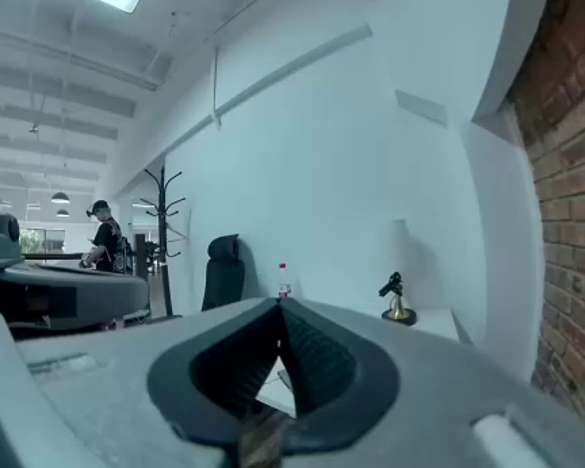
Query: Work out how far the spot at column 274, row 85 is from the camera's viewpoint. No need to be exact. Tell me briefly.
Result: Estimated at 1146 millimeters.
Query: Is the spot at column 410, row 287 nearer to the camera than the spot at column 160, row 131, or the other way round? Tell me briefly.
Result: Looks like the spot at column 410, row 287.
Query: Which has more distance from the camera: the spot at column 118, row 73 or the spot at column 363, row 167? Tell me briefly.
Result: That would be the spot at column 118, row 73.
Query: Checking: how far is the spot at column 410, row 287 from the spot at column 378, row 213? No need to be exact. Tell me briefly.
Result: roughly 346 millimeters
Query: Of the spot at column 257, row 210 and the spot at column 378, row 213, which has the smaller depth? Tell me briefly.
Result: The spot at column 378, row 213 is nearer.
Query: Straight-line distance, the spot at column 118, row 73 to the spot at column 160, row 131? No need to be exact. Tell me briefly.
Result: Around 1352 millimeters, point to point.
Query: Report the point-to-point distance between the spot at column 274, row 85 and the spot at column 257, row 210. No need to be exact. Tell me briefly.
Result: Around 866 millimeters.
